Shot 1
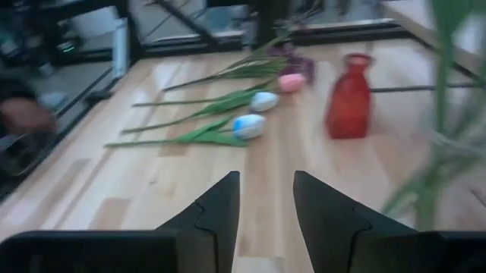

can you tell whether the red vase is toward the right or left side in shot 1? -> Right
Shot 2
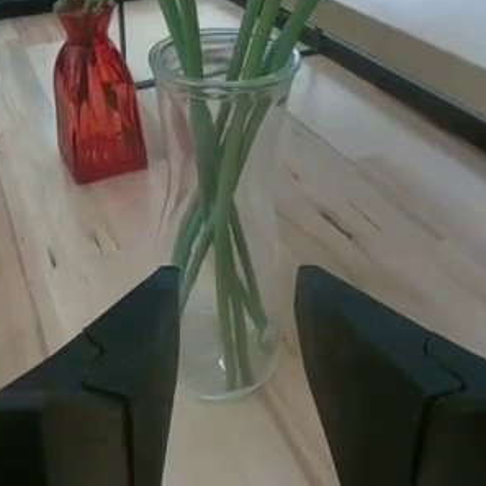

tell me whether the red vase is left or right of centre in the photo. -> Left
